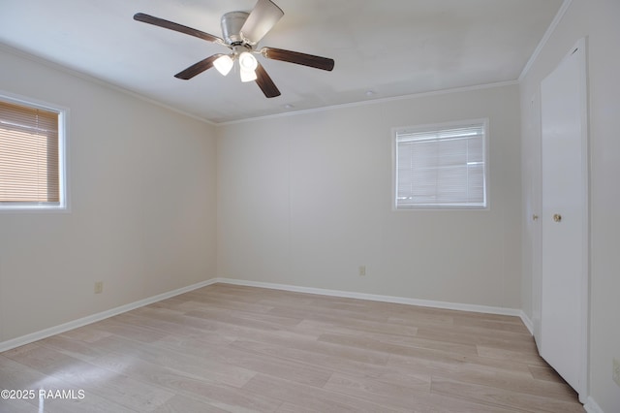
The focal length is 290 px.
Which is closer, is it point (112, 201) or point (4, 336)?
point (4, 336)

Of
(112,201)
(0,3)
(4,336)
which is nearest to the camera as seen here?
(0,3)

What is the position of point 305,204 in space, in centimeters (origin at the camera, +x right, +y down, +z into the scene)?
(-6, -3, 417)

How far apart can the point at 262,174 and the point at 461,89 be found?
9.41 feet

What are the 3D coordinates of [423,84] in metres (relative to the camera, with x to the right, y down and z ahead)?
(1.29, -1.38, 3.29)

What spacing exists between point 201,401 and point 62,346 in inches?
64.5

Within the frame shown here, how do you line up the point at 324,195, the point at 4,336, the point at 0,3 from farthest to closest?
the point at 324,195
the point at 4,336
the point at 0,3

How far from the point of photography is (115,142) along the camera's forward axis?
130 inches

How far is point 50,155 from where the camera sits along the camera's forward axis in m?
2.79

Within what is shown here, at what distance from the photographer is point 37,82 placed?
2.66 meters

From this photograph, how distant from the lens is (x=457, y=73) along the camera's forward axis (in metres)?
2.99

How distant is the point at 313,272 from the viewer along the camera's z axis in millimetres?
4121

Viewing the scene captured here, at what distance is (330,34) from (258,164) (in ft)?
8.22

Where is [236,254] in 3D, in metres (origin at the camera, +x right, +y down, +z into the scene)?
(-1.18, 0.77, 4.66)

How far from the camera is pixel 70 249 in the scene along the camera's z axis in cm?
289

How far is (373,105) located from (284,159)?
1.46 m

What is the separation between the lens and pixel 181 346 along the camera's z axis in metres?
2.52

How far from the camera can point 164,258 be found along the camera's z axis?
3.88 m

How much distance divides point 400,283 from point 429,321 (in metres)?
0.66

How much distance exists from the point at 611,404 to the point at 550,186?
1.34 metres

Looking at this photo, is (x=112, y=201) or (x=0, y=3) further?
(x=112, y=201)

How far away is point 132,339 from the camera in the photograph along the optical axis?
2654 millimetres

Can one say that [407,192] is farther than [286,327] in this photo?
Yes
